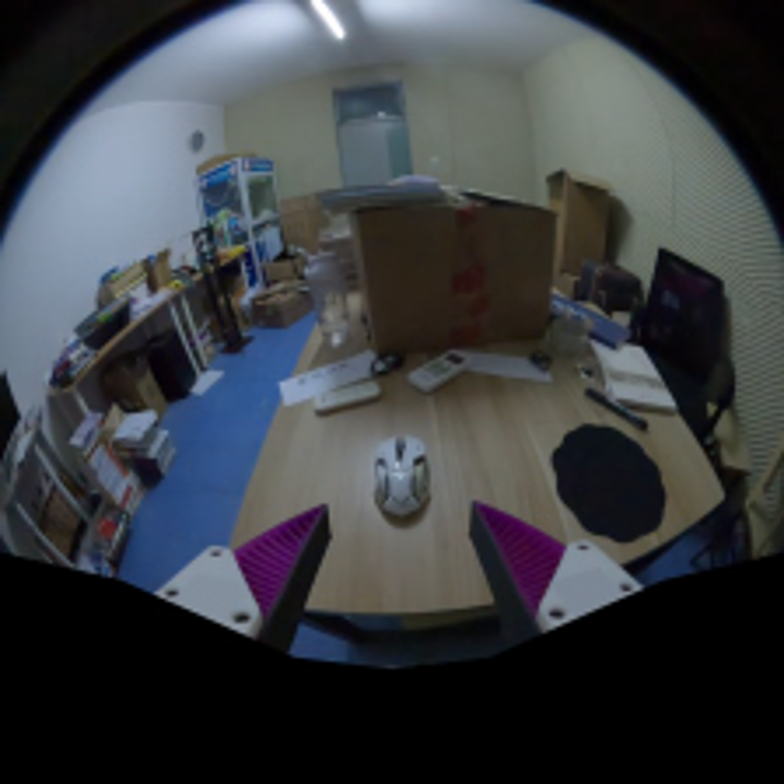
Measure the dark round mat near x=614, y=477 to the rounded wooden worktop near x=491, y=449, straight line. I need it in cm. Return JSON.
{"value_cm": 19.9}

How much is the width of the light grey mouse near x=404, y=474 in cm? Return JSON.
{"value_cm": 6.4}

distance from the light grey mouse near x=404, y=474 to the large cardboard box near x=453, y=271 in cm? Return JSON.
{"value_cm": 39.7}

